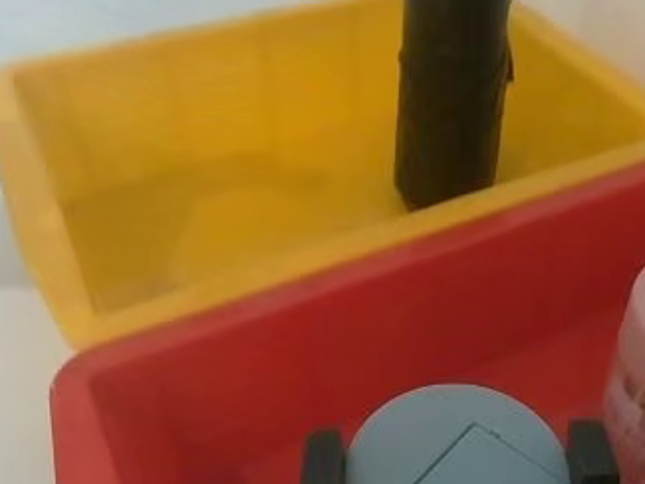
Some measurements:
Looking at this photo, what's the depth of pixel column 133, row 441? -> 23.6 cm
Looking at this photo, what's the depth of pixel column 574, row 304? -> 29.2 cm
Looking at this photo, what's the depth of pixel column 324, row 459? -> 16.9 cm
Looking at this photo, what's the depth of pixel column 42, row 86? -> 35.2 cm
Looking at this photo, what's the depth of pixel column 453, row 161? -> 32.5 cm
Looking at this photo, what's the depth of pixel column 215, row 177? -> 39.4 cm
